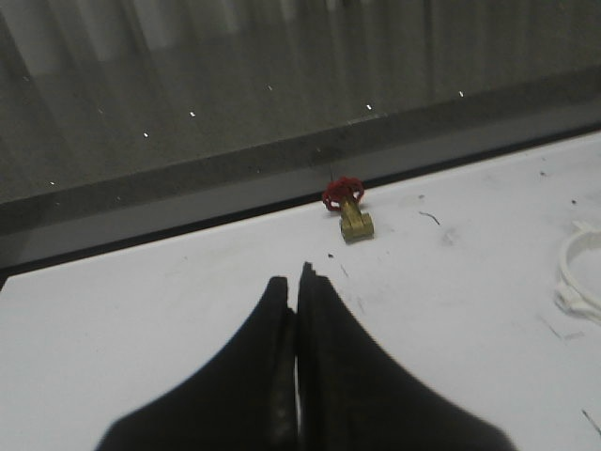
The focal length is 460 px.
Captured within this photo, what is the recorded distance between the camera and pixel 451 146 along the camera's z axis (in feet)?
1.948

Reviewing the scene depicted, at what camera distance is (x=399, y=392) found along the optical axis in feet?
0.225

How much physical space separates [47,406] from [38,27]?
2.921 feet

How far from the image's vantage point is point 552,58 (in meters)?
0.602

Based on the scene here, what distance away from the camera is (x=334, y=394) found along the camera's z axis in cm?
6.8

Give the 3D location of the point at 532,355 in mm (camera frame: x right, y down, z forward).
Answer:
(178, 116, 357)

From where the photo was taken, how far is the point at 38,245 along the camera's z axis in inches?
22.48

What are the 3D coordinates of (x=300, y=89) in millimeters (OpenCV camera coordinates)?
(-2, -170, 682)

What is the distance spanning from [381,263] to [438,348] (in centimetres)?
11.7

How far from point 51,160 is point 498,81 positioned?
58.3 centimetres

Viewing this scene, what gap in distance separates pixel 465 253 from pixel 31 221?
493 millimetres

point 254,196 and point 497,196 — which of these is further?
point 254,196

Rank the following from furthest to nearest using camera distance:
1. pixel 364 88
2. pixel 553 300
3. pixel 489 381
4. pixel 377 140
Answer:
pixel 364 88, pixel 377 140, pixel 553 300, pixel 489 381

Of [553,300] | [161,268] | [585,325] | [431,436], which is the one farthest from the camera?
[161,268]

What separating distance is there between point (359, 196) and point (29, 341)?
384 mm

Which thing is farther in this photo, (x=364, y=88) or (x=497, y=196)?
(x=364, y=88)

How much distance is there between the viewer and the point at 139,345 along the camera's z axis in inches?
17.16

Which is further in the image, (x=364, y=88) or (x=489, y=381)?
(x=364, y=88)

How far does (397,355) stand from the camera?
14.86 inches

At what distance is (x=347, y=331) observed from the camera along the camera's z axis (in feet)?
0.291

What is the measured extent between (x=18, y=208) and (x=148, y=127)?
199mm

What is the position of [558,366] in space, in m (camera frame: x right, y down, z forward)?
(0.191, 0.121, 0.345)

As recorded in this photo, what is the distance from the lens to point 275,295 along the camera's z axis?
11.0 centimetres
